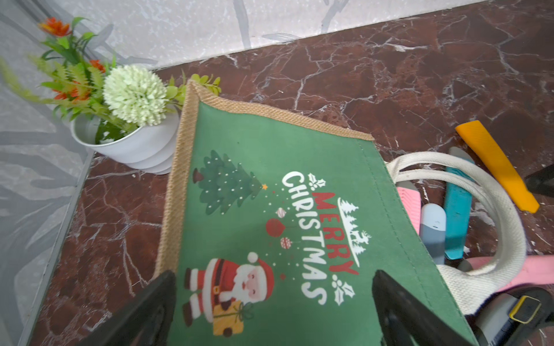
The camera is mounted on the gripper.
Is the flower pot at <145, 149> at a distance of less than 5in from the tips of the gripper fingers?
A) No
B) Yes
A)
